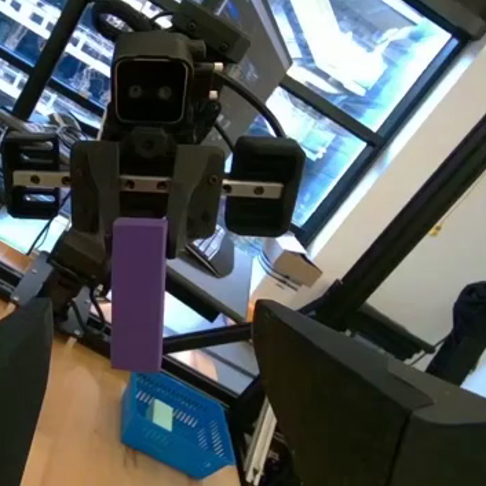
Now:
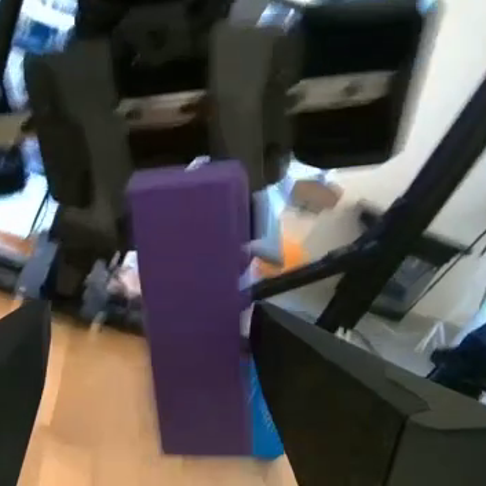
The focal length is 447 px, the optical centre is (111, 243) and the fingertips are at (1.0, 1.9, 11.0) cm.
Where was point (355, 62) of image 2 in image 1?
[263, 175]
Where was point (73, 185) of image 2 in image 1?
[88, 218]
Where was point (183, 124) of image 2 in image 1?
[161, 194]
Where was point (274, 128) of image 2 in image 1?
[209, 204]
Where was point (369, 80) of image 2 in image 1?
[269, 187]
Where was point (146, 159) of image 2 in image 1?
[130, 210]
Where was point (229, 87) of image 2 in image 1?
[180, 179]
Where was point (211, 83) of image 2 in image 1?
[174, 174]
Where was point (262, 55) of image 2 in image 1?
[202, 164]
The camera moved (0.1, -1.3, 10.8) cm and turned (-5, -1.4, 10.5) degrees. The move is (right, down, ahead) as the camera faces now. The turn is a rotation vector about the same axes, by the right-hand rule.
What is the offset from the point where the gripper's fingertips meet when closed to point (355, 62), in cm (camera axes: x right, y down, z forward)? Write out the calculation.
Same point in image 1: (263, 175)
Lens distortion: small
Without the rotation = (263, 175) rotated by (5, 1.4, -10.5) degrees = (259, 105)
Disparity in x = 259 − 355 = -96 px
Pixels from centre = 259 − 111 = 148 px
Depth = (focal length × move right − pixels from centre × move ahead) / disparity = (447 × 0.1 − 148 × 10.8) / (-96) = (44.7 − 1598.4) / (-96) = -1553.7 / (-96) = 16.2 cm
Right of the camera ≈ 9.0 cm
Down from the camera ≈ -6.7 cm
From the fingertips = (right, down, depth) − fingertips = (9.0, -6.7, 16.2) − (1.0, 1.9, 11.0) = (8.0, -8.6, 5.2) cm
Between the fingers? no
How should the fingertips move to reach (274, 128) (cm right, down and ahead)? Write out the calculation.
Same point in image 1: (209, 204)
Lens distortion: small
Without the rotation = (209, 204) rotated by (5, 1.4, -10.5) degrees = (209, 146)
Disparity in x = 209 − 274 = -65 px
Pixels from centre = 209 − 111 = 98 px
Depth = (focal length × move right − pixels from centre × move ahead) / disparity = (447 × 0.1 − 98 × 10.8) / (-65) = (44.7 − 1058.4) / (-65) = -1013.7 / (-65) = 15.6 cm
Right of the camera = (x − centre x) × depth / focal length = (274 − 111) × 15.6 / 447 = 5.7 cm
Down from the camera = (y − centre y) × depth / focal length = (128 − 243) × 15.6 / 447 = -4.0 cm
From the fingertips = (right, down, depth) − fingertips = (5.7, -4.0, 15.6) − (1.0, 1.9, 11.0) = (4.7, -5.9, 4.6) cm
Between the fingers? no
